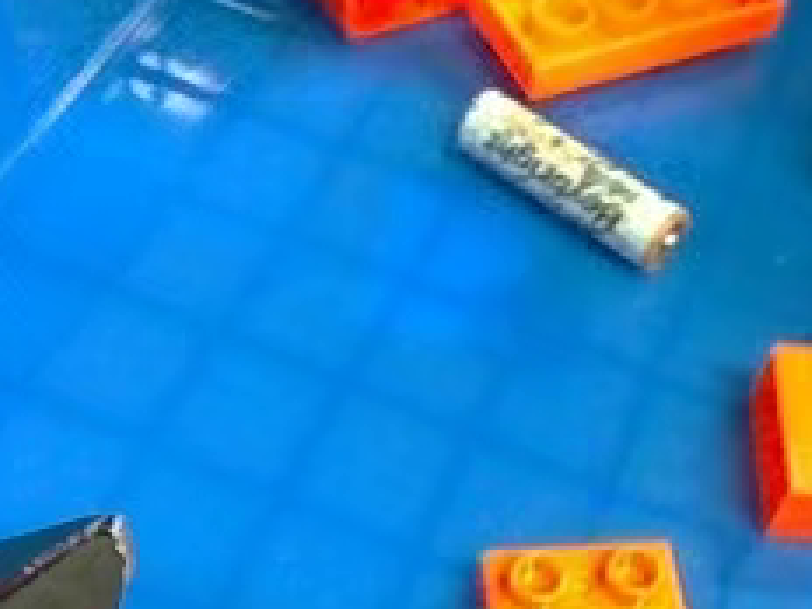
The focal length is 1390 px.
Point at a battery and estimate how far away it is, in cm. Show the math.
Pixel: (565, 176)
Edges: (466, 112), (672, 245)
Size in pixels = sqrt((672 - 466)^2 + (245 - 112)^2) = 245 px
Actual size: about 4.5 cm
Depth = focal length * actual size / size in pixels = 1390 * 4.5 / 245 = 25.5 cm
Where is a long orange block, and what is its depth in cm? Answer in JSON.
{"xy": [652, 1], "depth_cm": 27.3}
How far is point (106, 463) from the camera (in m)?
0.215
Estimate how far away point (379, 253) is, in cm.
24.3
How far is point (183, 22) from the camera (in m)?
0.269
